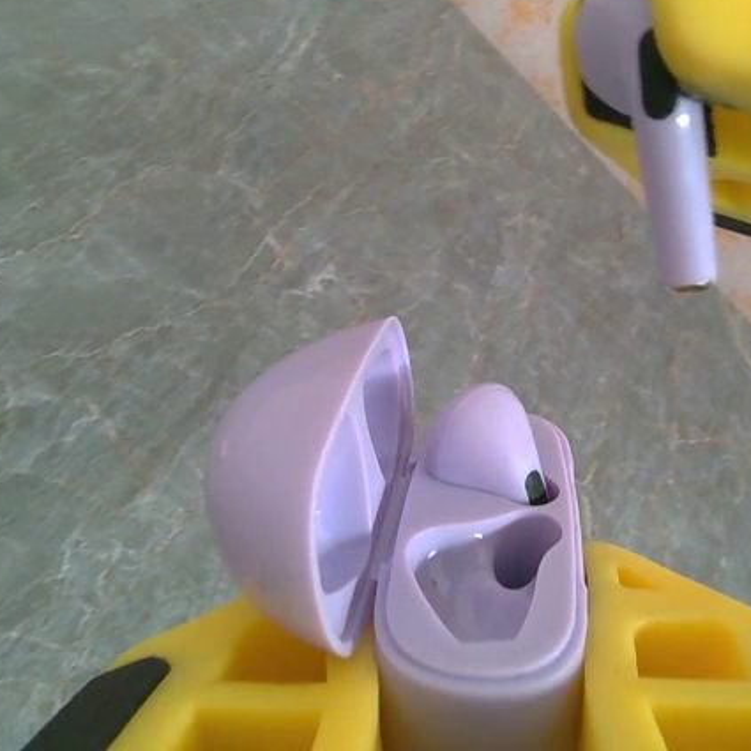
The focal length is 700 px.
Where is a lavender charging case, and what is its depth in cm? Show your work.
Pixel: (338, 534)
Opposite edges: (216, 534), (580, 534)
Size in pixels = 580 - 216 = 364 px
Real size ≈ 3.7 cm
Depth = focal length * real size / size in pixels = 700 * 3.7 / 364 = 7.1 cm
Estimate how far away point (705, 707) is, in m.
0.06
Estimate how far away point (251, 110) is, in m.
0.39
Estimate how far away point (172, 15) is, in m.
0.40
